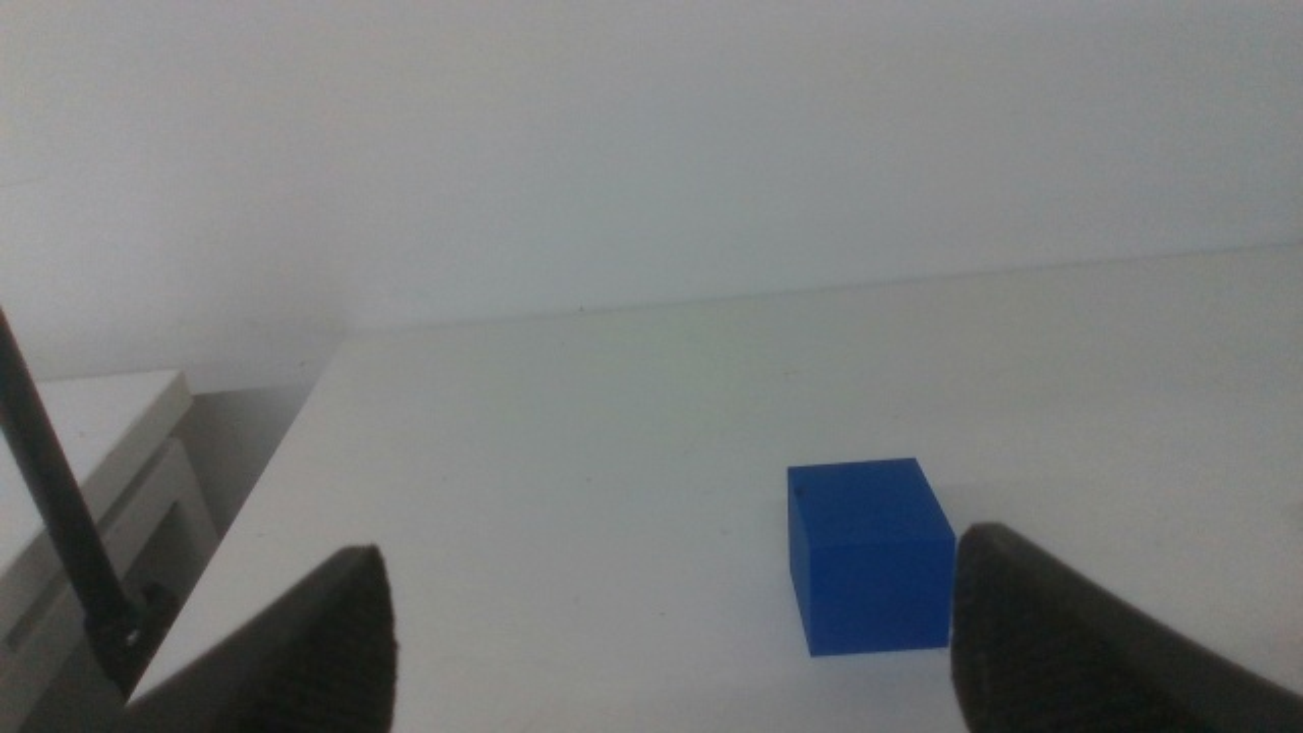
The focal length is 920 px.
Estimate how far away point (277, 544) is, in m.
0.449
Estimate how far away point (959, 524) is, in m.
0.410
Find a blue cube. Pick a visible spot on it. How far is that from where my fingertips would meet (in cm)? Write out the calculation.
Where the fingertips would meet: at (681, 607), depth ~ 11.9 cm
Blue cube: at (870, 536), depth ~ 32.7 cm
Ahead = object depth - fingertip depth = 32.7 - 11.9 = 20.8 cm
Right of the fingertips ~ 7.4 cm
Down from the fingertips ~ 2.9 cm
Distance = sqrt(ahead**2 + right**2 + down**2) = sqrt(20.8**2 + 7.4**2 + 2.9**2) = 22.3 cm
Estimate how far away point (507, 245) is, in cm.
63.1
